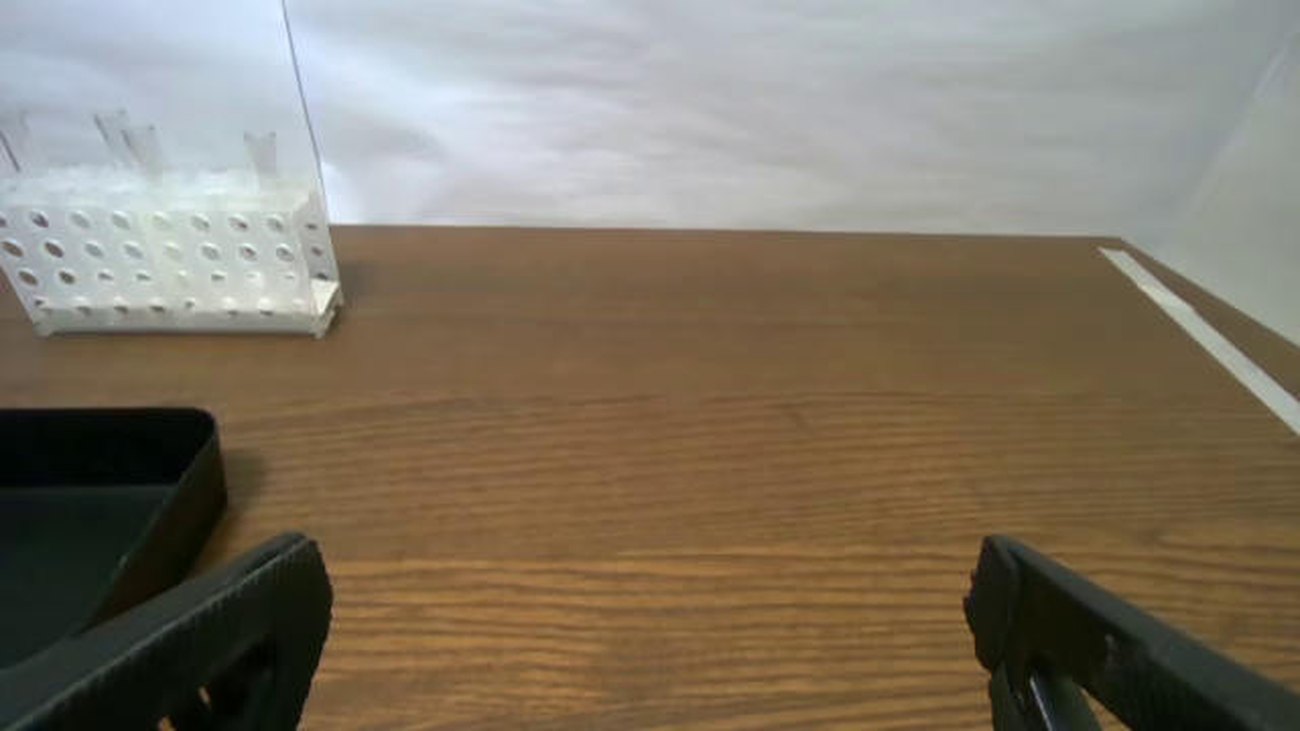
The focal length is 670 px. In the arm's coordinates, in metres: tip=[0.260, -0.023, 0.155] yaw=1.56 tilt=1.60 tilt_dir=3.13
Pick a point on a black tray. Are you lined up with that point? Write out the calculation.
Black tray: pixel (110, 470)
Spot straight below the gripper: below the image
Error right in the image ≈ -0.261 m
Error up in the image ≈ 0.154 m
Image right, in the arm's axes = (cos(yaw), sin(yaw)) = (cos(1.56), sin(1.56)) = (0.011, 1.000)
Image up, in the arm's axes = (-sin(yaw), cos(yaw)) = (-1.000, 0.011)
Move = error right × image right + error up × image up = -0.261 × (0.011, 1.000) + 0.154 × (-1.000, 0.011) = (-0.157, -0.259) m
New position = tip + move = (0.260, -0.023) + (-0.157, -0.259) = (0.103, -0.282) m
Length of the move = √((-0.157)² + (-0.259)²) = 0.303 m
Lined up (within 0.02 m)? 0.303 ≥ 0.02, so no
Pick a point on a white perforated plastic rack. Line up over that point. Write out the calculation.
White perforated plastic rack: pixel (147, 246)
Spot straight below the gripper: below the image
Error right in the image ≈ -0.313 m
Error up in the image ≈ 0.281 m
Image right, in the arm's axes = (cos(yaw), sin(yaw)) = (cos(1.56), sin(1.56)) = (0.011, 1.000)
Image up, in the arm's axes = (-sin(yaw), cos(yaw)) = (-1.000, 0.011)
Move = error right × image right + error up × image up = -0.313 × (0.011, 1.000) + 0.281 × (-1.000, 0.011) = (-0.284, -0.310) m
New position = tip + move = (0.260, -0.023) + (-0.284, -0.310) = (-0.024, -0.333) m
Length of the move = √((-0.284)² + (-0.310)²) = 0.420 m
Lined up before moving (within 0.02 m)? 0.420 ≥ 0.02, so no
